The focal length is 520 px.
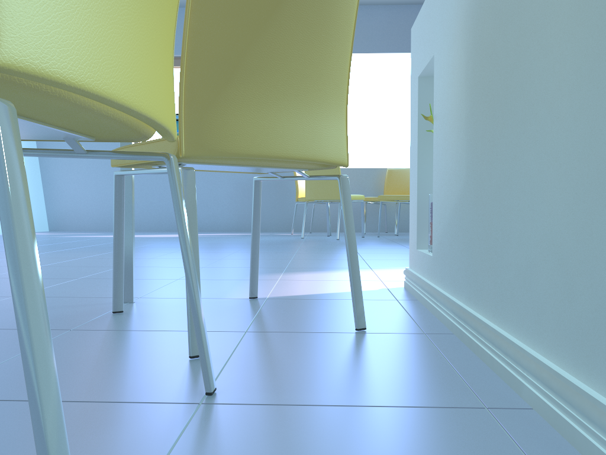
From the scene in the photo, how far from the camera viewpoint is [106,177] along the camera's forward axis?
234 inches

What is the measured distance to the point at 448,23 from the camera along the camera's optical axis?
1136mm

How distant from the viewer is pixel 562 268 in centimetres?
59

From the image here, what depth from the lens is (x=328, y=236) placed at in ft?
16.1

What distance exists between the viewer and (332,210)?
5.87 meters

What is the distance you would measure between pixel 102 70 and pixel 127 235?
977 millimetres

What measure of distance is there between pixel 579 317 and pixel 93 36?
0.54m

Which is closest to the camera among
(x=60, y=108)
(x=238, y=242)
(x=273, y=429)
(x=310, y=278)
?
(x=60, y=108)

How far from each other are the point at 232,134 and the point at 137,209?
5.33 m

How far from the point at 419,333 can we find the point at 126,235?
783 mm

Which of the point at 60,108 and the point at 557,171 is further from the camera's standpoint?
the point at 557,171

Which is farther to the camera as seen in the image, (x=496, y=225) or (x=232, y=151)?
(x=232, y=151)

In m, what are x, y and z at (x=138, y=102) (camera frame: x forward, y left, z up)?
(0.51, 0.16, 0.12)

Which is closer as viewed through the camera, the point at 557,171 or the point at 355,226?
the point at 557,171

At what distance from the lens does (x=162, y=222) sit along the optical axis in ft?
19.5

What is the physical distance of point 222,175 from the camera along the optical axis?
5898 mm

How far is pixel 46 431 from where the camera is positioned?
33 cm

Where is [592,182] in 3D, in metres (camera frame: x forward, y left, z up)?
(0.53, -0.29, 0.04)

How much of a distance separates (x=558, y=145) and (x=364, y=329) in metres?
0.57

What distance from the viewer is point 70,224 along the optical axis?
19.6ft

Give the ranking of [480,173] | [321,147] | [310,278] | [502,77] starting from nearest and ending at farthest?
[502,77] → [480,173] → [321,147] → [310,278]

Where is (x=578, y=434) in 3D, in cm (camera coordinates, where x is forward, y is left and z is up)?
(53, -28, -21)

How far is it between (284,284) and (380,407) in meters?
1.08
